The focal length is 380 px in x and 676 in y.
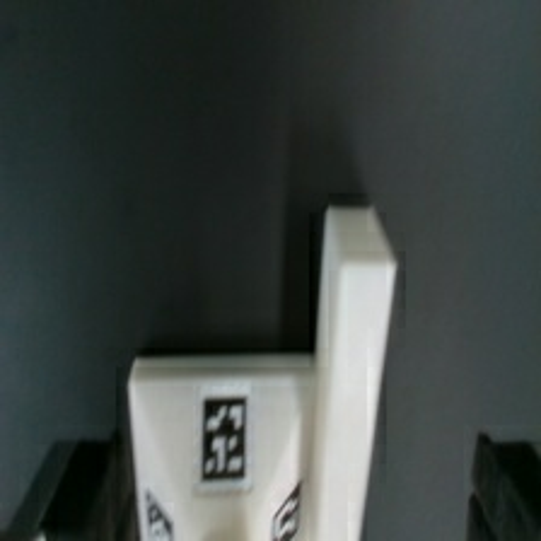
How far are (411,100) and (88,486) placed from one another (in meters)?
0.14

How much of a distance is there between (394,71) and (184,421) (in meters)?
0.12

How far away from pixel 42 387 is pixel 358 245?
14.9cm

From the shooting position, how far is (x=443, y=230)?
6.87 inches

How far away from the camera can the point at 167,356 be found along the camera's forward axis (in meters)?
0.18

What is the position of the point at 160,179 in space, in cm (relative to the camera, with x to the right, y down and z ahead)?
(-4.7, -2.0, 15.8)

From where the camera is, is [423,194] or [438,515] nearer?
[423,194]

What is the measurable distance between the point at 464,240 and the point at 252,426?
10.9 cm

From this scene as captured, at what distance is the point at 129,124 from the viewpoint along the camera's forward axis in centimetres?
15.1

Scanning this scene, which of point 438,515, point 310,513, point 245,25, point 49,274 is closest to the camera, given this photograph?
point 245,25

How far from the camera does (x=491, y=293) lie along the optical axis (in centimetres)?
18.6

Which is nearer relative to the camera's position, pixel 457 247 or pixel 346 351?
pixel 346 351

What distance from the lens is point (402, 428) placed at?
204 mm

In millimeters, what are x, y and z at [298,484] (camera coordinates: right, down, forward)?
(12, 59, 184)

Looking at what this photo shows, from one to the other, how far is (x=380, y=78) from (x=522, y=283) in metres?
0.10

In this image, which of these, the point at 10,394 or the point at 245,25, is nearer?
the point at 245,25

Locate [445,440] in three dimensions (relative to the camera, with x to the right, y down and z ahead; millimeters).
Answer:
(93, 54, 209)

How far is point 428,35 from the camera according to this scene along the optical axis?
151 mm

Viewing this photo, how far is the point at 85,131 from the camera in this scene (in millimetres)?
151

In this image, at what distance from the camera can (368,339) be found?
149 mm

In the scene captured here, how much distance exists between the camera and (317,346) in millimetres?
180

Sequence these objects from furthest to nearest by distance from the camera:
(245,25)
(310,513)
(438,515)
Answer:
(438,515) → (310,513) → (245,25)

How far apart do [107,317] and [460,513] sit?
20.4 cm
